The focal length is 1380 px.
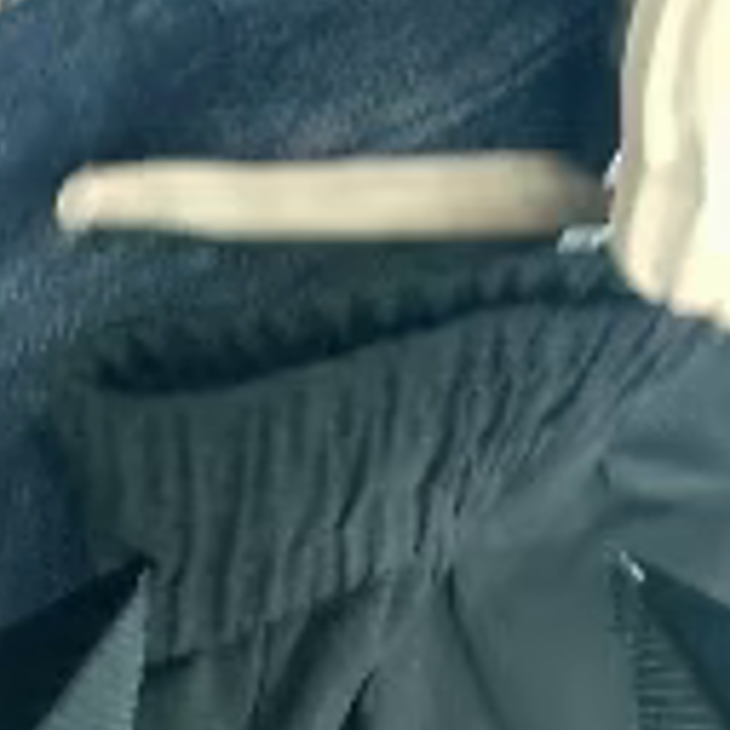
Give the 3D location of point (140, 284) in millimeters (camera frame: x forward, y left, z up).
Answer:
(185, 30, 11)

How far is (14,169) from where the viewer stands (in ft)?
0.56

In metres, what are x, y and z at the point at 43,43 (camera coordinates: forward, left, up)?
(0.164, 0.038, 0.038)

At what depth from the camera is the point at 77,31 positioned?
165mm

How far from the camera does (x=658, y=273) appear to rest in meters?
0.16

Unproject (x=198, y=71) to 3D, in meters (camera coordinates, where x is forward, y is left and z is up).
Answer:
(0.173, 0.021, 0.037)

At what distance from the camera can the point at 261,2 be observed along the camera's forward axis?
0.17 m

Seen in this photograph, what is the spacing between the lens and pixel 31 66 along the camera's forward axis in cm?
16.5

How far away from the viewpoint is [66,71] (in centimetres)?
16.7

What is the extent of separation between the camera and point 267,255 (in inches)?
7.43

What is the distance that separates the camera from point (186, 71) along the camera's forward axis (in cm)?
17.2

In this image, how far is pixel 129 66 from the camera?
16.9 centimetres
